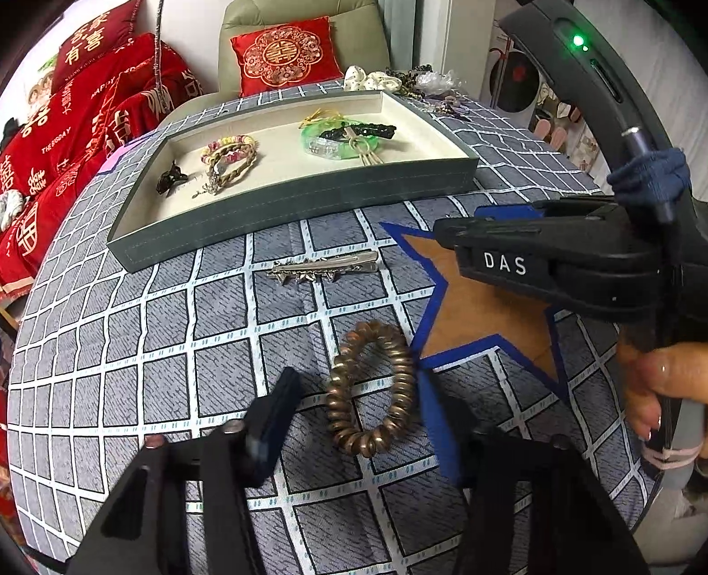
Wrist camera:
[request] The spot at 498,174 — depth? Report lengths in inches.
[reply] 9 in
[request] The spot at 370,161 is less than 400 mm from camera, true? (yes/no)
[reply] yes
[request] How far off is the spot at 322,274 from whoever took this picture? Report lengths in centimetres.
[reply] 16 cm
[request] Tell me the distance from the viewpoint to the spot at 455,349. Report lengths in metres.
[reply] 0.13 m
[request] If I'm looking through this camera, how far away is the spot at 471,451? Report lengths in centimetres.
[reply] 6 cm
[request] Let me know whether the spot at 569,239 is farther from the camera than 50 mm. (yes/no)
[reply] yes
